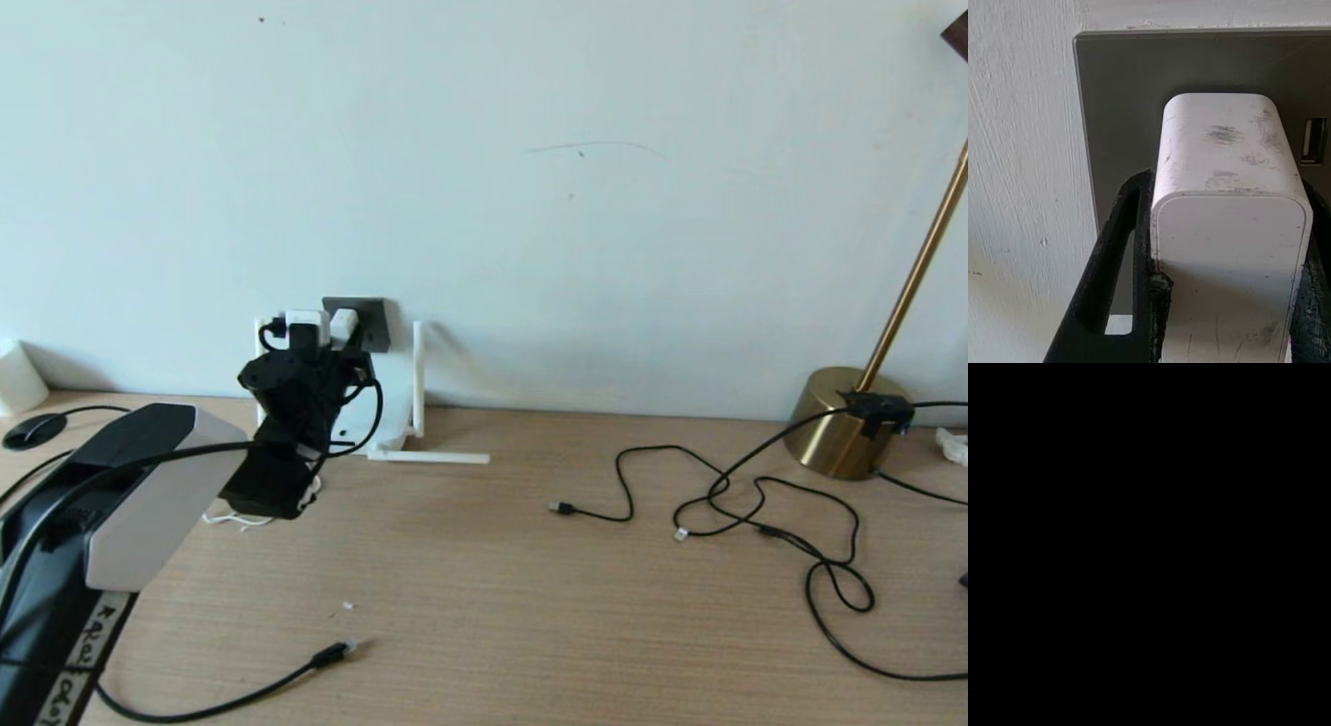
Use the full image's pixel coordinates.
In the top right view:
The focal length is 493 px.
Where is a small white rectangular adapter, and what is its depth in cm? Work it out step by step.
Position in the image: (1227, 233)
Opposite edges: (1151, 250), (1307, 250)
Apparent span = 1307 - 1151 = 156 px
Physical span ~ 2.7 cm
Distance = focal length * physical span / apparent span = 493 * 2.7 / 156 = 8.5 cm
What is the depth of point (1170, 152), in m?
0.09
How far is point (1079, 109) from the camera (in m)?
0.13
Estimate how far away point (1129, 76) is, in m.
0.11
